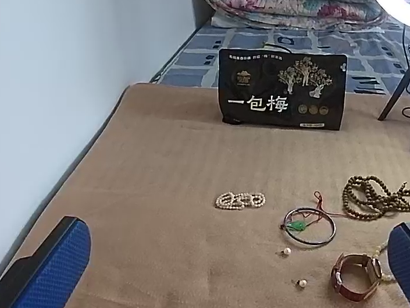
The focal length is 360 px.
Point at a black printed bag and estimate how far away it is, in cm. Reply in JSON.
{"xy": [284, 96], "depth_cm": 66.3}
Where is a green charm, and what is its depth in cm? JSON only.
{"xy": [295, 226], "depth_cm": 45.8}
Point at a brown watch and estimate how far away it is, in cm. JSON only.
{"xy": [356, 274], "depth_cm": 38.1}
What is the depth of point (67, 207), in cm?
48.4
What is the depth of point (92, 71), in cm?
64.6
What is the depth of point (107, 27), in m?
0.688
